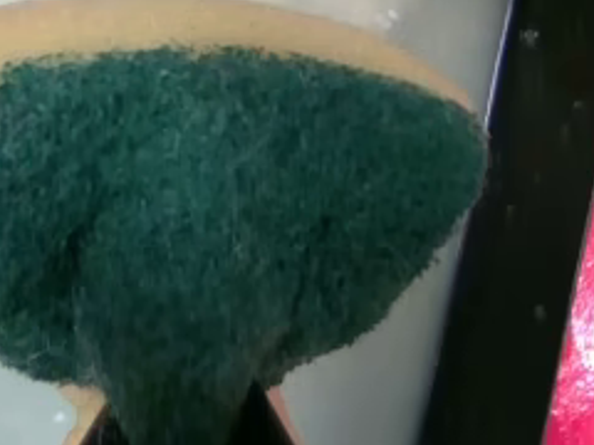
how much farther the spot at (x=553, y=40) is than the spot at (x=40, y=139)	13.6cm
how much farther the spot at (x=461, y=379) is than the spot at (x=70, y=216)	14.2cm
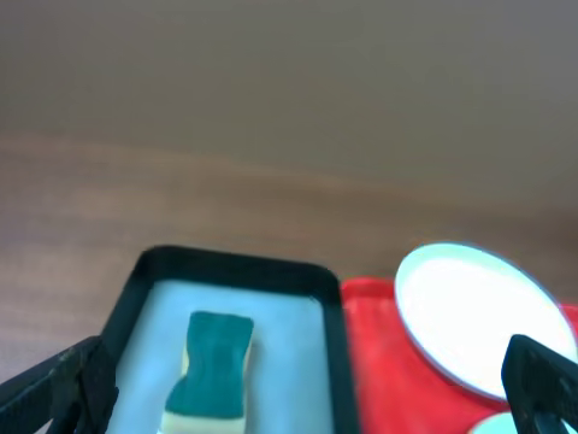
how much farther the spot at (x=393, y=297) is than the spot at (x=39, y=310)	7.7cm
